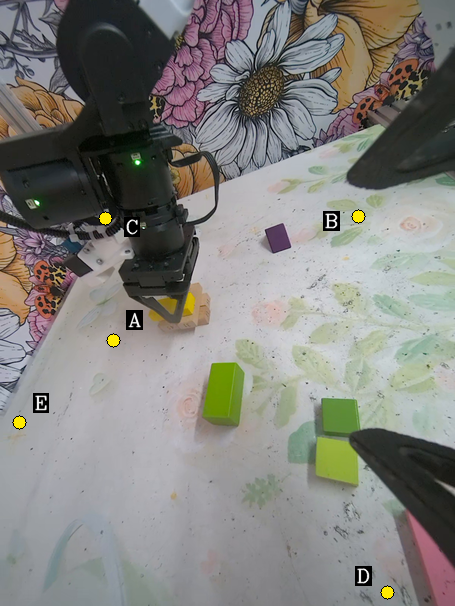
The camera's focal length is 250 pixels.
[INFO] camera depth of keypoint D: 0.172m
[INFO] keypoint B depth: 0.411m
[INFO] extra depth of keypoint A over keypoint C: 0.169m
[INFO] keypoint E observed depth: 0.381m
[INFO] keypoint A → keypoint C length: 0.235m
